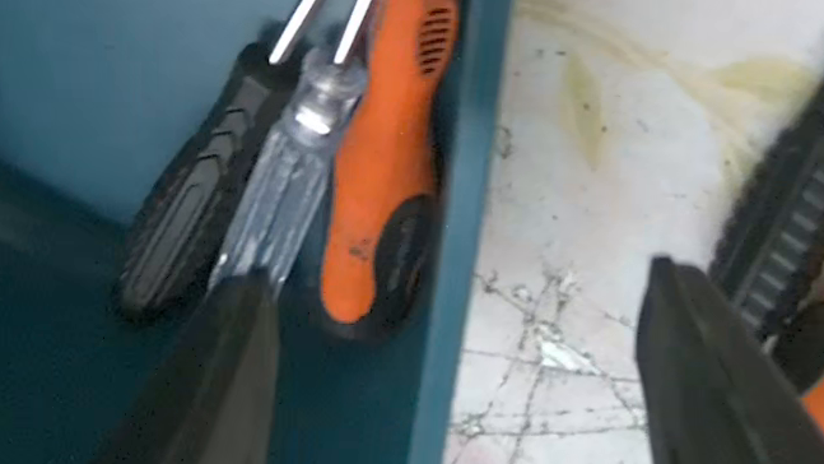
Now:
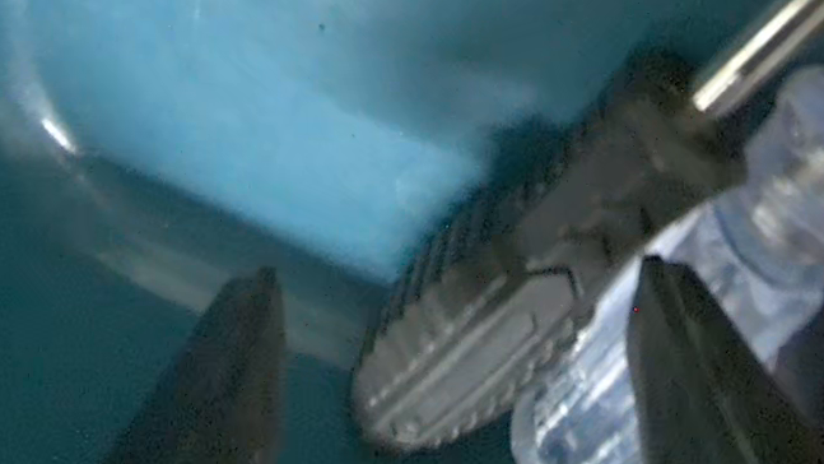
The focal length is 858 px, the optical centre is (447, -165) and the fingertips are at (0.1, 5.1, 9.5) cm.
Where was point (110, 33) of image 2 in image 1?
out of view
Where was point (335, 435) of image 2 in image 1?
[110, 319]
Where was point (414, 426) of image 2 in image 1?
[143, 286]
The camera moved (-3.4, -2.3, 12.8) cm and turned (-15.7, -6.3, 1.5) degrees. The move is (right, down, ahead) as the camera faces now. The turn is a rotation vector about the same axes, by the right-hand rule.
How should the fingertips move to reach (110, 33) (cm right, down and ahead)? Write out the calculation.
Match in image 1: out of view, so can't triangulate
Depth by eye ≈ 12.1 cm
Right of the camera ≈ -4.8 cm
Down from the camera ≈ 2.6 cm
From the fingertips = (right, down, depth) − fingertips = (-4.8, 2.6, 12.1) − (0.1, 5.1, 9.5) = (-4.9, -2.5, 2.6) cm
Between the fingers? no
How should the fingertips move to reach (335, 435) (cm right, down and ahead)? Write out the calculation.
Match in image 1: (110, 319)
Lens distortion: small
Without the rotation = (110, 319) rotated by (15.7, 6.3, -1.5) degrees = (252, 40)
Shift in y = 40 − 435 = -395 px
Pixels from centre = 40 − (-165) = 205 px
Depth = (focal length × move down − pixels from centre × move ahead) ÷ shift = (858 × (-2.3) − 205 × 12.8) ÷ (-395) = (-1973.4 − 2624) ÷ (-395) = -4597.4 ÷ (-395) = 11.6 cm
Right of the camera ≈ -1.5 cm
Down from the camera ≈ 7.6 cm
From the fingertips = (right, down, depth) − fingertips = (-1.5, 7.6, 11.6) − (0.1, 5.1, 9.5) = (-1.6, 2.5, 2.1) cm
Between the fingers? no
